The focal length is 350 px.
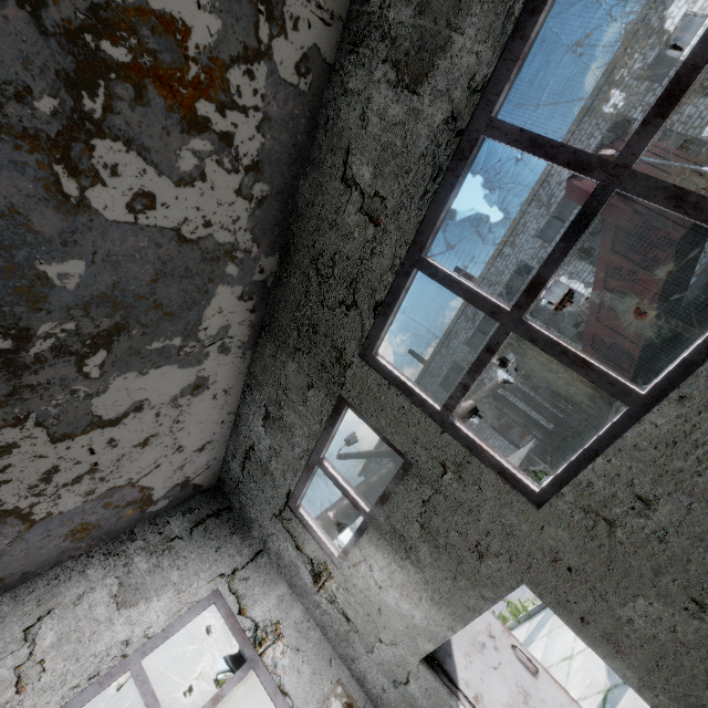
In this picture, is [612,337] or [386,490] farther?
[612,337]

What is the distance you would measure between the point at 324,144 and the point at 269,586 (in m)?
7.28

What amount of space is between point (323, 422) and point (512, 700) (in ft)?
14.9

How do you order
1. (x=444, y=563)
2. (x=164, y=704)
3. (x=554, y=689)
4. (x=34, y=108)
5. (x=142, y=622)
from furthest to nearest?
(x=164, y=704) > (x=142, y=622) > (x=554, y=689) > (x=444, y=563) > (x=34, y=108)

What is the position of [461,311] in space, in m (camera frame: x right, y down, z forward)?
(8.40, -3.32, 27.56)

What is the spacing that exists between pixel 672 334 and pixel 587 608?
904 cm

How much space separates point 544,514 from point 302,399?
3332 mm

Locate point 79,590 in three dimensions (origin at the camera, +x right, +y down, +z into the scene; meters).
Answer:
(-4.30, 3.70, 5.54)

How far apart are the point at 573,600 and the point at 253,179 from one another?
541 cm

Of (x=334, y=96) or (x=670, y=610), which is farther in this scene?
(x=334, y=96)

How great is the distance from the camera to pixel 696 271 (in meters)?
19.2

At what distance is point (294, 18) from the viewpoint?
3295 mm

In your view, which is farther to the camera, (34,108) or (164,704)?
(164,704)

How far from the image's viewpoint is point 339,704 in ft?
18.4

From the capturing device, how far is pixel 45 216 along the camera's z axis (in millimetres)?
2895

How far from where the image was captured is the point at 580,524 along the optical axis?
10.5ft

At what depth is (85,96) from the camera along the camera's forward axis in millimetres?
2633

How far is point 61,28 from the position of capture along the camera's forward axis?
2354 millimetres

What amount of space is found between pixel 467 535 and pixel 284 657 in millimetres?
4247

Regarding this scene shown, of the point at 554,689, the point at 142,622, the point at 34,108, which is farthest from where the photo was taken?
the point at 142,622

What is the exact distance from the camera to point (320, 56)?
3.68 metres

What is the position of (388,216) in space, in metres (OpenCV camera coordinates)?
(0.37, -1.47, 3.77)

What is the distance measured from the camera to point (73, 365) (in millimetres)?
3830
